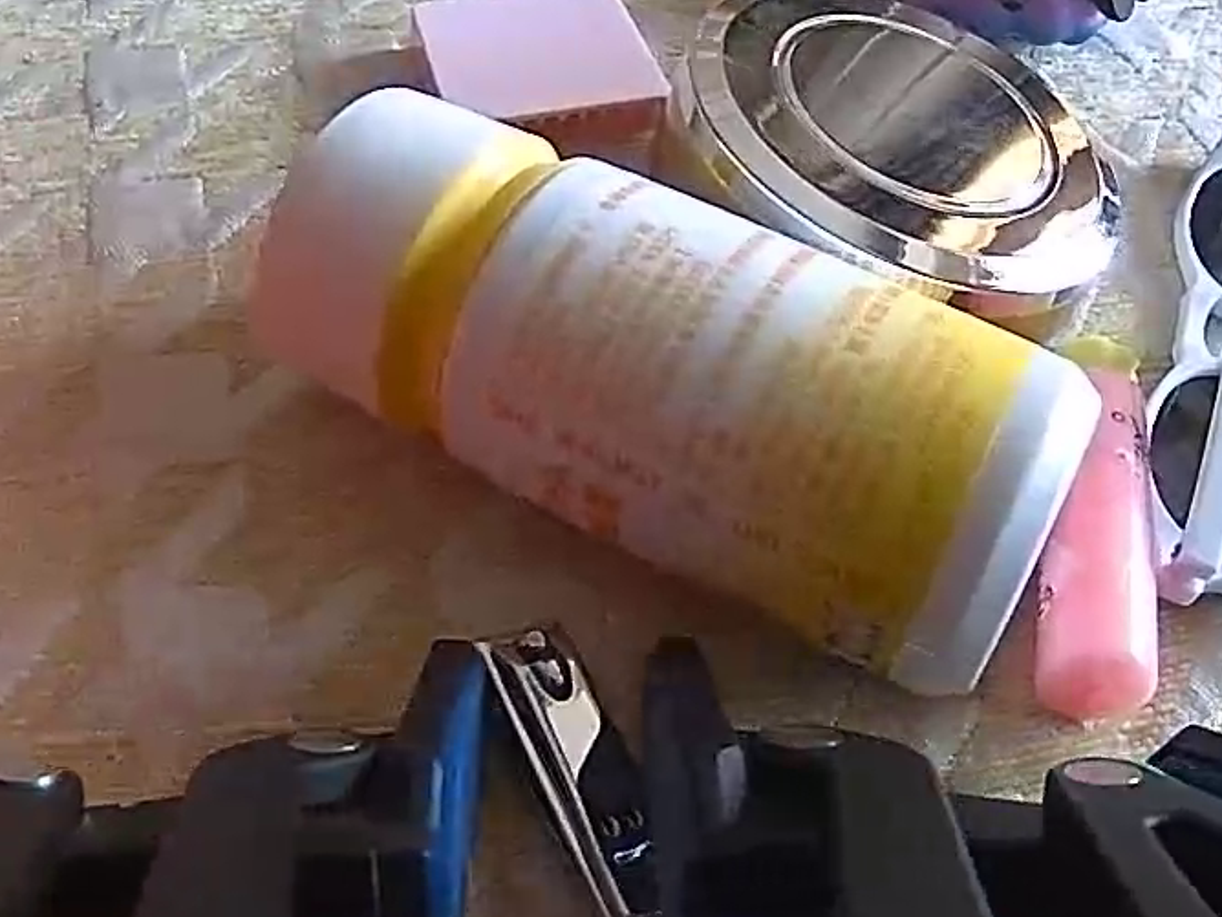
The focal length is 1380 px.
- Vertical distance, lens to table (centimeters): 15.6
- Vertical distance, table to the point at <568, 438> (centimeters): 3.0
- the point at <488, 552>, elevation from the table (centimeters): 0.0
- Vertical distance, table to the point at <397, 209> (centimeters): 4.2
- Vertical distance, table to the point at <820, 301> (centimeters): 4.6
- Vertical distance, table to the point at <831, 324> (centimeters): 4.6
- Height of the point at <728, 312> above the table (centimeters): 4.5
